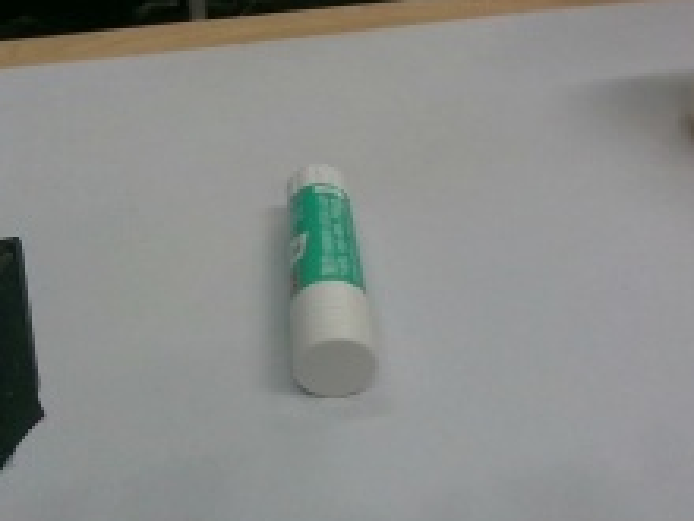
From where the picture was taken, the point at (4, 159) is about 30.9 cm away.
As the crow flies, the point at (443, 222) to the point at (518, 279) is 4.2 cm.
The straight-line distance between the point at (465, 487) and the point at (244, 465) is 6.2 cm.
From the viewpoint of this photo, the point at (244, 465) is 19.4 cm away.
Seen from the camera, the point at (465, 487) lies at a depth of 19.3 cm.
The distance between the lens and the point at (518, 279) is 26.4 cm.
